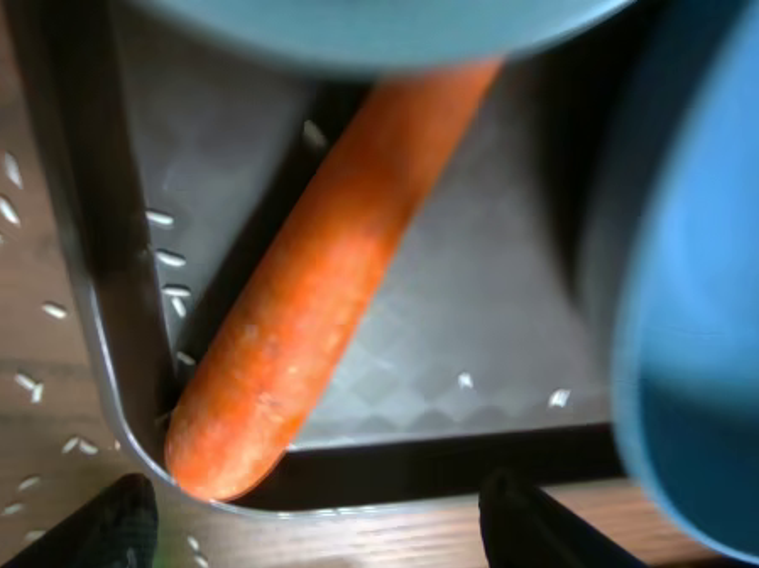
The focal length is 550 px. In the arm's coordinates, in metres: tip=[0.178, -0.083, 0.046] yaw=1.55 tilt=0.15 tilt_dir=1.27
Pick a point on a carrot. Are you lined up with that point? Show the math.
Carrot: at (261, 379)
Going straight down, the gripper lands at: (296, 389)
Error right in the picture ≈ -0.008 m
Error up in the picture ≈ 0.003 m
Picture right, in the arm's axes = (cos(yaw), sin(yaw)) = (cos(1.55), sin(1.55)) = (0.021, 1.000)
Picture up, in the arm's axes = (-sin(yaw), cos(yaw)) = (-1.000, 0.021)
Move = error right × picture right + error up × picture up = -0.008 × (0.021, 1.000) + 0.003 × (-1.000, 0.021) = (-0.003, -0.008) m
Goal = tip + move = (0.178, -0.083) + (-0.003, -0.008) = (0.175, -0.091) m
Distance to move = √((-0.003)² + (-0.008)²) = 0.009 m
Lined up (within 0.02 m)? 0.009 < 0.02, so yes
